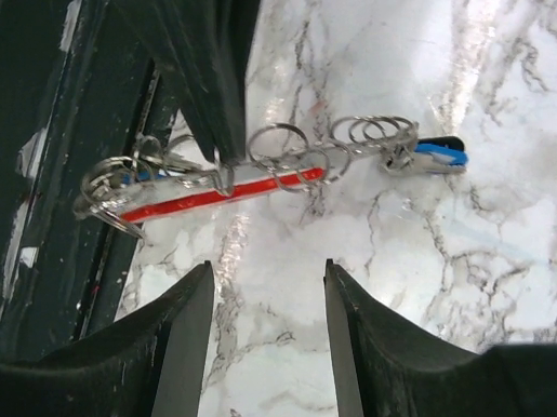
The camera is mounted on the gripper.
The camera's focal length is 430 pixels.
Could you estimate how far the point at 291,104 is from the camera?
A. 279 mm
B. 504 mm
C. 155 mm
A.
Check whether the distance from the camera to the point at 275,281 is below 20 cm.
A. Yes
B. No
B.
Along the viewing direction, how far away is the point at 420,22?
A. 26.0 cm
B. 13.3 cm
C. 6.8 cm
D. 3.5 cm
A.
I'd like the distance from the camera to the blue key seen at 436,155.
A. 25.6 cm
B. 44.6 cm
A.
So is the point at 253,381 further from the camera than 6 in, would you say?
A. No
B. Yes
B.
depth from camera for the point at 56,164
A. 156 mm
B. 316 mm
B.
